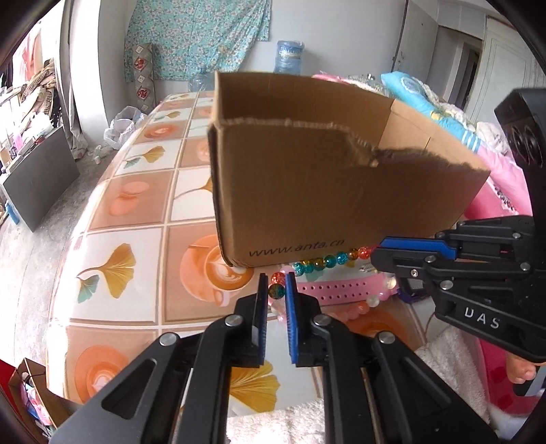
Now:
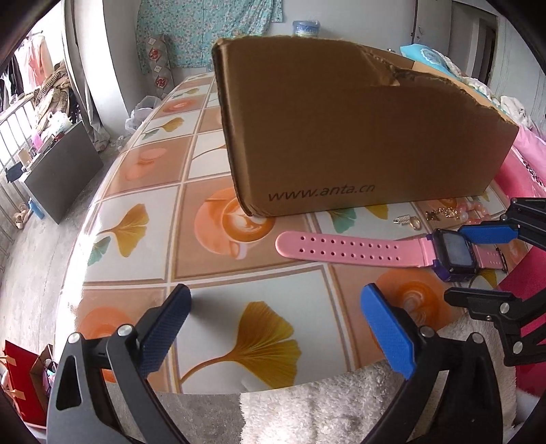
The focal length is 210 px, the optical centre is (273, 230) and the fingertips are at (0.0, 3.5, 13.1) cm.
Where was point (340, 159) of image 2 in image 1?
[315, 222]
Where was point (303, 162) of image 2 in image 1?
[282, 226]
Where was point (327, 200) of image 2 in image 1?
[300, 253]
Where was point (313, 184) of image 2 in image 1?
[289, 243]
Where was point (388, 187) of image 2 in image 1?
[357, 238]
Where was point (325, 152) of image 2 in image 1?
[302, 218]
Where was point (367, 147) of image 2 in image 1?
[340, 212]
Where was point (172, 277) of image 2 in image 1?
[162, 320]
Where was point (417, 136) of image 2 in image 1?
[387, 199]
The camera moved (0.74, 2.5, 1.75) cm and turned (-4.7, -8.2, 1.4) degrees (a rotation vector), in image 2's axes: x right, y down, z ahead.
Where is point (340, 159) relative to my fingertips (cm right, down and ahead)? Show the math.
Match in image 1: (315, 222)
Lens distortion: too large to triangulate
Depth by eye ≈ 12.3 cm
Right of the camera ≈ 4.3 cm
Down from the camera ≈ -4.5 cm
From the fingertips = (right, down, depth) − fingertips = (4.3, -4.5, 12.3) − (0.0, 3.5, 13.1) = (4.3, -8.0, -0.8) cm
Between the fingers? no
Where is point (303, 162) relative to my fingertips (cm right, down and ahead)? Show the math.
Match in image 1: (282, 226)
Lens distortion: small
Corrected for the turn = (282, 226) rotated by (4.7, 8.2, -1.4) degrees = (312, 208)
Shift in y = 208 − 162 = 46 px
Pixels from centre = 208 − 230 = -22 px
Depth = (focal length × move down − pixels from centre × move ahead) / shift = (210 × 2.5 − (-22) × 1.75) / 46 = (525 − (-38.5)) / 46 = 563.5 / 46 = 12.2 cm
Right of the camera ≈ 1.9 cm
Down from the camera ≈ -4.1 cm
From the fingertips = (right, down, depth) − fingertips = (1.9, -4.1, 12.2) − (0.0, 3.5, 13.1) = (1.9, -7.6, -0.9) cm
Between the fingers? no
